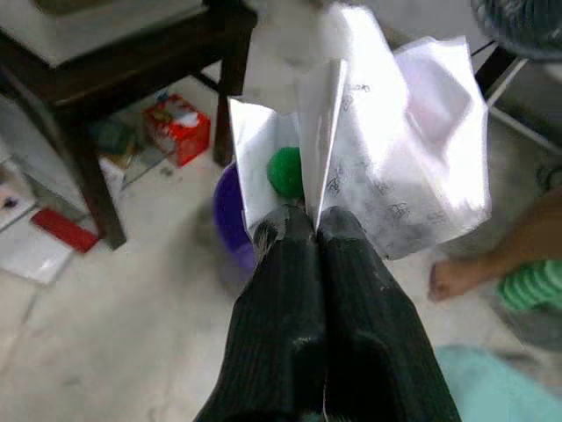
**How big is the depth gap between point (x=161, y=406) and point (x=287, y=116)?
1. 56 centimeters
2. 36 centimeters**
1

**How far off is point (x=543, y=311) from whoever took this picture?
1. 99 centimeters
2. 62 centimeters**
1

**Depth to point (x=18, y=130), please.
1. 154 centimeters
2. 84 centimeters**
2

